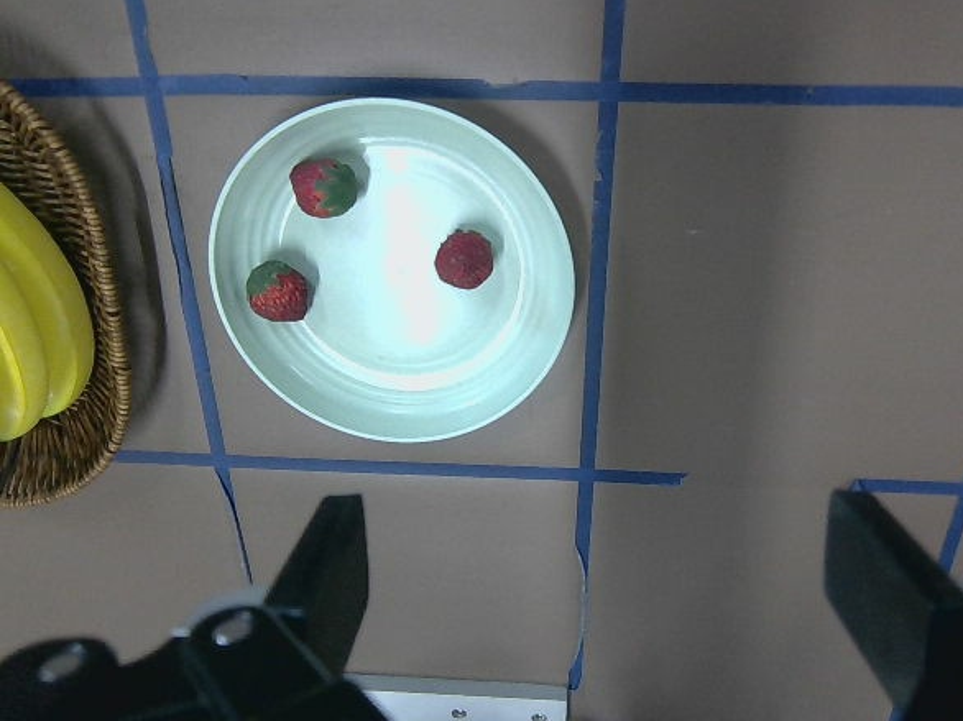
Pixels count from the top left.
you're the gripper. is the basket located at column 110, row 358 less than 0.2 metres from your fingertips?
Options: Yes | No
Answer: No
